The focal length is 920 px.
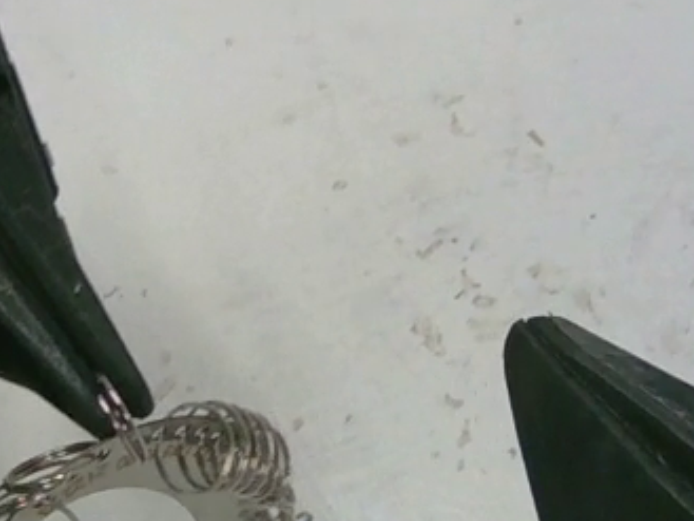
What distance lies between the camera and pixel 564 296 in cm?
44.1

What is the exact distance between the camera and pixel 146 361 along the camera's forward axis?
420 millimetres

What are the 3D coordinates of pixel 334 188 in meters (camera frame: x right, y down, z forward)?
(-0.007, -0.038, 0.483)

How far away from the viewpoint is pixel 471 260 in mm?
454

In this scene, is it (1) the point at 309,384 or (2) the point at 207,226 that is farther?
(2) the point at 207,226

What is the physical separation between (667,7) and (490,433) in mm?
312

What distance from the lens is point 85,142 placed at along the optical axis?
19.98 inches

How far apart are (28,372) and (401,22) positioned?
0.418 meters

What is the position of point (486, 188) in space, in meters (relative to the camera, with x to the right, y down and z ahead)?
(0.071, -0.037, 0.481)

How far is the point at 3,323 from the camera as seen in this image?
0.192 metres

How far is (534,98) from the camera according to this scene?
1.710 feet

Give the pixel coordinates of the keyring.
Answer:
(216,496)

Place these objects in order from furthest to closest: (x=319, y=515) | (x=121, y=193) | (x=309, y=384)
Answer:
(x=121, y=193) → (x=309, y=384) → (x=319, y=515)

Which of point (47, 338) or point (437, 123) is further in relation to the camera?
point (437, 123)

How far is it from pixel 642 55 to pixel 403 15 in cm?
14.1

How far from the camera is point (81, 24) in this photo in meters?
0.571

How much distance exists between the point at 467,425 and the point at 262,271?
0.123 meters

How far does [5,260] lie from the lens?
19.6 centimetres
